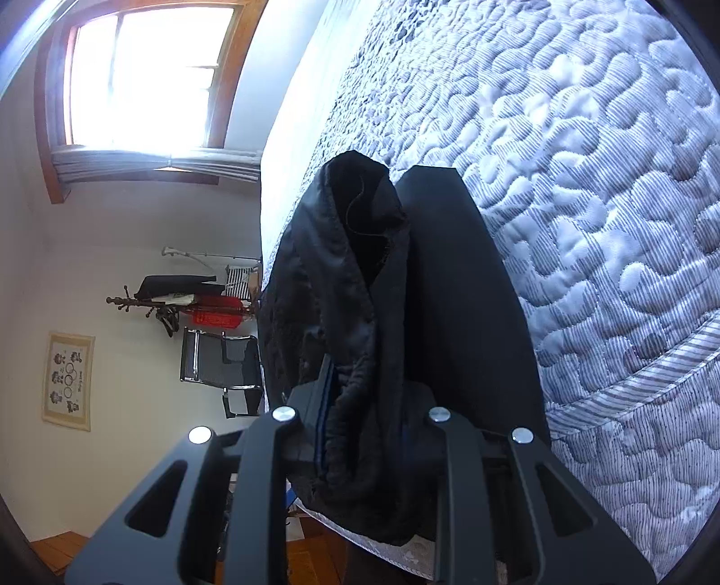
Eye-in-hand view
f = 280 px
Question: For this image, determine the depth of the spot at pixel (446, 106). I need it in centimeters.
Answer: 17.5

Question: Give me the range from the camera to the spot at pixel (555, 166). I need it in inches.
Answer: 4.1

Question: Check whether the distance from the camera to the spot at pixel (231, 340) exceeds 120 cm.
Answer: Yes

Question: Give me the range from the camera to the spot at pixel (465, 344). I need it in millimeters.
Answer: 105

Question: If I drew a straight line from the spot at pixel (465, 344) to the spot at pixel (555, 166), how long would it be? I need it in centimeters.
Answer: 10.3

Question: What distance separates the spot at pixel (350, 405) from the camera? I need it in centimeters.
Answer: 8.7

